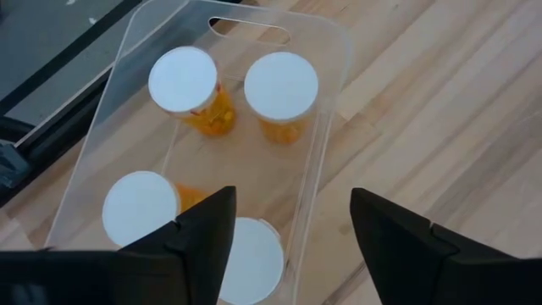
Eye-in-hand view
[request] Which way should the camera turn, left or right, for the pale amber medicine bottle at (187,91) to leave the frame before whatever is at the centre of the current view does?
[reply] right
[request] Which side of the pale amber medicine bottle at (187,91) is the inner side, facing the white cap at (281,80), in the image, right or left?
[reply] right
